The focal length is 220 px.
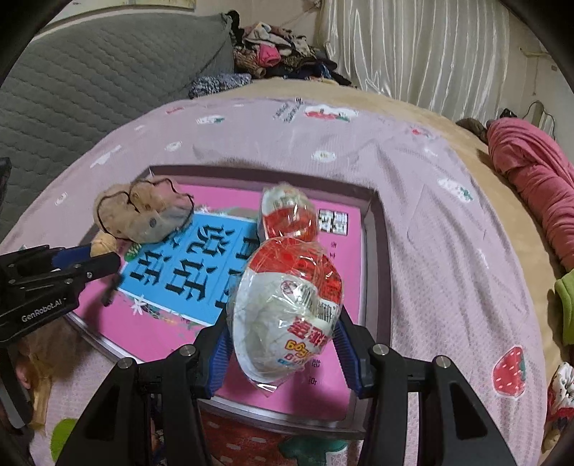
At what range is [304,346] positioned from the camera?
0.279 ft

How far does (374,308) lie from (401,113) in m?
0.874

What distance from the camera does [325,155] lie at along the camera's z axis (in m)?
0.304

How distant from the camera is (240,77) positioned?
92.3 cm

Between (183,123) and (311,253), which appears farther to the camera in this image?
(183,123)

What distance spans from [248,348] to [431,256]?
8.04 inches

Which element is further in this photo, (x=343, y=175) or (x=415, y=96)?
(x=415, y=96)

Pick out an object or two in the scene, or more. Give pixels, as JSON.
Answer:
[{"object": "grey quilted headboard", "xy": [90, 78]}]

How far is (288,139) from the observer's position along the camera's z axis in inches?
13.30

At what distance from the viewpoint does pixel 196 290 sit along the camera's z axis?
0.171 m

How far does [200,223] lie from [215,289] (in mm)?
84

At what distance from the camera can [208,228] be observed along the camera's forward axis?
0.215 m

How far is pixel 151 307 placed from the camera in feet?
0.519

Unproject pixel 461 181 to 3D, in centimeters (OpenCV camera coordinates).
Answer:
(33.6, -13.2, 30.4)

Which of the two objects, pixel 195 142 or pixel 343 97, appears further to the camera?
pixel 343 97

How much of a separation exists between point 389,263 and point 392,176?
0.592ft

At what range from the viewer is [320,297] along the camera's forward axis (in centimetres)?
9.3

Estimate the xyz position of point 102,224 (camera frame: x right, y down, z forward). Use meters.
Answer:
(-0.176, -0.025, 0.157)
